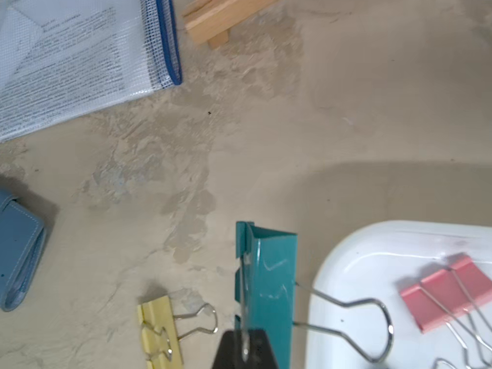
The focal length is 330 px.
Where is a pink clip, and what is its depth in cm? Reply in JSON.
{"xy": [440, 283], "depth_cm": 20.9}
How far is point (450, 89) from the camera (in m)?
0.24
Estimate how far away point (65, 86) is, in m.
0.29
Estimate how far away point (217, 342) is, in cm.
23.7
